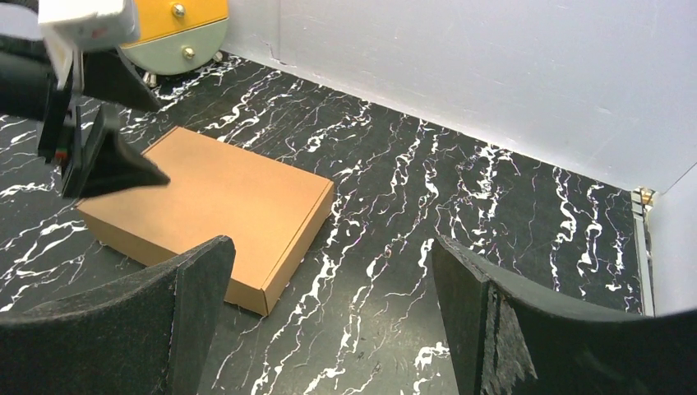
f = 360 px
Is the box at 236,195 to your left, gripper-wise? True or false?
true
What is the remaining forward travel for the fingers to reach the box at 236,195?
0.22 m
